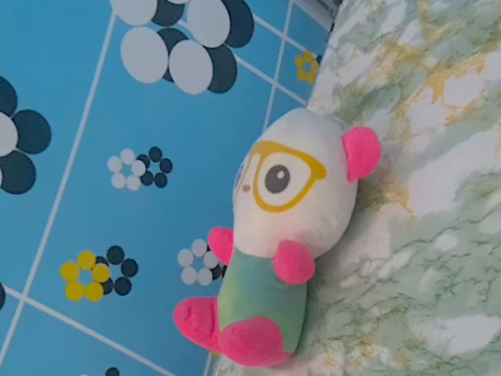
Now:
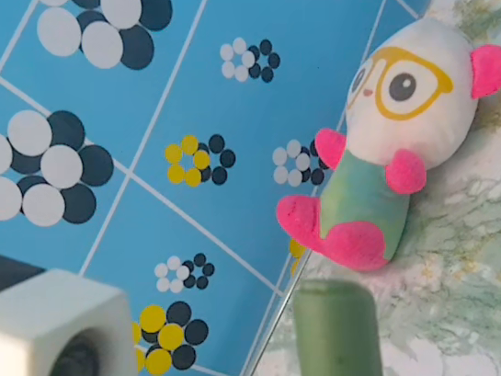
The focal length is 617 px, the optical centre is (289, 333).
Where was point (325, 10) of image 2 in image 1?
[213, 111]
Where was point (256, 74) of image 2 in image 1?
[148, 181]
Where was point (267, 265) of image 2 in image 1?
[187, 369]
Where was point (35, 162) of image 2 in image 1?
out of view
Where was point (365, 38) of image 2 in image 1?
[257, 132]
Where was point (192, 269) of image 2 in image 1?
out of view
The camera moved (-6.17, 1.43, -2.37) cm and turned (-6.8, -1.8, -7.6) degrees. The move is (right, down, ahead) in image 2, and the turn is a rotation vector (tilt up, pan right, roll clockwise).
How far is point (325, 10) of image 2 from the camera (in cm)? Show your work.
Same point in image 1: (213, 111)
Lens distortion: small, but non-square pixels can throw off triangulation
Depth ≈ 62.6 cm
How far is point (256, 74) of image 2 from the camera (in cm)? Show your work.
Same point in image 1: (148, 181)
Lens distortion: small, but non-square pixels can throw off triangulation
Depth ≈ 61.0 cm
